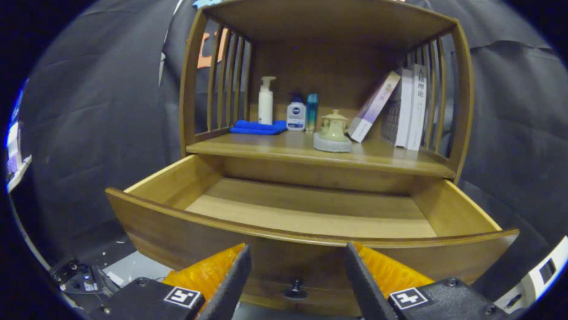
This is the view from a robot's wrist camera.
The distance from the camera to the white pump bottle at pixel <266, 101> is 58.6 cm.
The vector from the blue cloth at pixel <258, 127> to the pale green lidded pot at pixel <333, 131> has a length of 24.6 cm.
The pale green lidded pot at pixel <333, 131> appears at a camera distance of 37.1 cm.
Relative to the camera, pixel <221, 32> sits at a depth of 39.3 cm.
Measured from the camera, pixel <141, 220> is 19.2 cm away.
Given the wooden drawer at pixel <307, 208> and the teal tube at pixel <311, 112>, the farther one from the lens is the teal tube.
